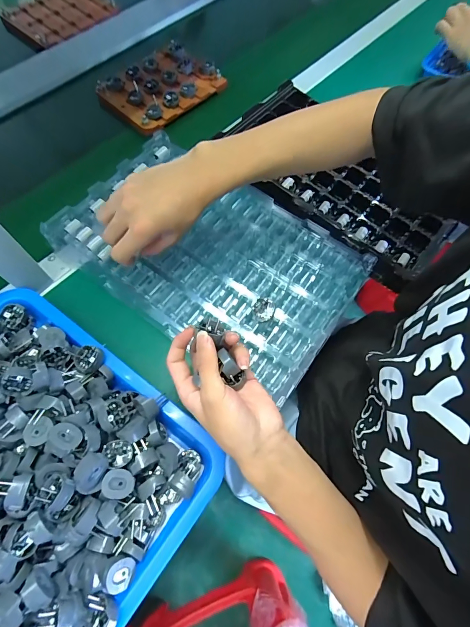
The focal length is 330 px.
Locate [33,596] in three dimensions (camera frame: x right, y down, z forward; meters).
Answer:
(-0.166, 0.233, 0.274)

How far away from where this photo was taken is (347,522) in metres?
0.30

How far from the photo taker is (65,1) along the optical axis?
2.299ft

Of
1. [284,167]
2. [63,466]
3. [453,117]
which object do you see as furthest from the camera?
[284,167]

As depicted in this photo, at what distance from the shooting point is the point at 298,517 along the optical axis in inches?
11.47

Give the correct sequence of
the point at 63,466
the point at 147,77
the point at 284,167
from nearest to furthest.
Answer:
1. the point at 63,466
2. the point at 284,167
3. the point at 147,77

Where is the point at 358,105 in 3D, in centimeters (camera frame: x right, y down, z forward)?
(12.6, -21.2, 33.9)

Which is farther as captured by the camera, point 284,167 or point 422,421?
point 284,167

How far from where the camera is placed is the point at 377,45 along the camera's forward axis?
0.68 metres

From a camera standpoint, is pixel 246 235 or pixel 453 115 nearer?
pixel 453 115

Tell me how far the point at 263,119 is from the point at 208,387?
467 mm

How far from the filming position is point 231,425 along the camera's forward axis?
11.12 inches

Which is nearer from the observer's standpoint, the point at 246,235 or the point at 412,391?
the point at 412,391

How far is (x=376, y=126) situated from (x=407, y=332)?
0.21 meters

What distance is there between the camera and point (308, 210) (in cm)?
47.3

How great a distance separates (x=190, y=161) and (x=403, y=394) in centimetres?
28.8

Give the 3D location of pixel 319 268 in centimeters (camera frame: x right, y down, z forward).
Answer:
(11.1, -5.9, 43.9)

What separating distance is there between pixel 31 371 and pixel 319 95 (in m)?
0.68

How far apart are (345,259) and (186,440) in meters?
0.30

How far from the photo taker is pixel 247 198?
47.1 centimetres

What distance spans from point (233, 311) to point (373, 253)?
20.4 cm

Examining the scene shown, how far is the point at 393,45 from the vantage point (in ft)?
2.28

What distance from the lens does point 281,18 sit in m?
1.02
